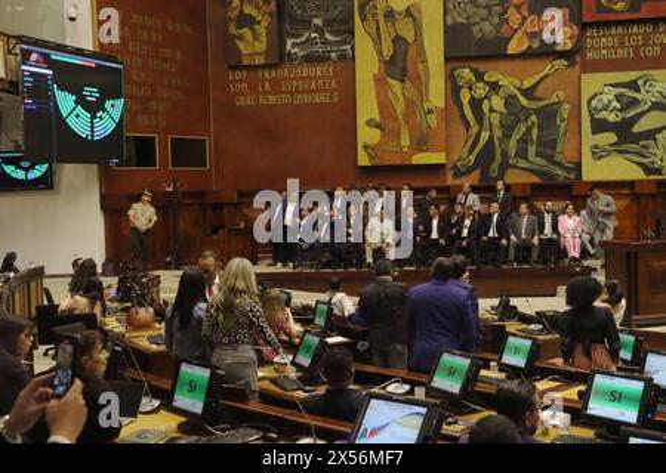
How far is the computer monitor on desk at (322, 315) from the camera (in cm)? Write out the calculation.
Edge pixels: (326, 301), (321, 330)
Physical size ≈ 30.1 cm
Apparent size = √((326 − 321)² + (330 − 301)²) = 29 px
Focal length ≈ 820 px
Distance = focal length × physical size / apparent size = 820 × 30.1 / 29 = 851.1 cm
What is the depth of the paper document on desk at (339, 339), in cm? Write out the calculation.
Edge pixels: (324, 341), (348, 338)
Physical size ≈ 22.6 cm
Apparent size = √((348 − 324)² + (341 − 338)²) = 24 px
Distance = focal length × physical size / apparent size = 820 × 22.6 / 24 = 772.2 cm
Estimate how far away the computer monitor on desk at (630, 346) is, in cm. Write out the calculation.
Edge pixels: (630, 331), (631, 366)
Physical size ≈ 26.4 cm
Apparent size = √((631 − 630)² + (366 − 331)²) = 35 px
Distance = focal length × physical size / apparent size = 820 × 26.4 / 35 = 618.5 cm
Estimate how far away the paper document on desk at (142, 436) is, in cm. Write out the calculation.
Edge pixels: (119, 438), (166, 438)
Physical size ≈ 27.3 cm
Apparent size = 166 − 119 = 47 px
Distance = focal length × physical size / apparent size = 820 × 27.3 / 47 = 476.3 cm
